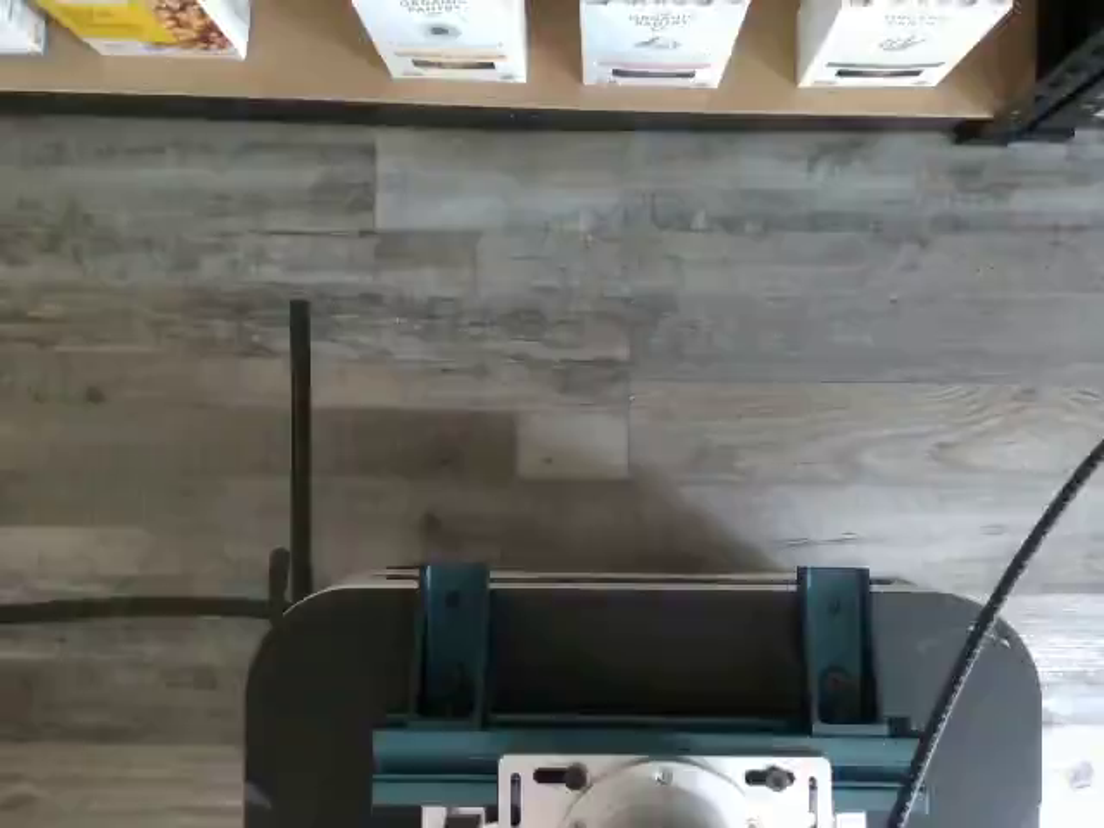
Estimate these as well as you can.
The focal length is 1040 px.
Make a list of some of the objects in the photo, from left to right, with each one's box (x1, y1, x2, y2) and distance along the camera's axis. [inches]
- white food box: [581, 0, 750, 88], 32.0 in
- white food box: [797, 0, 1014, 88], 31.9 in

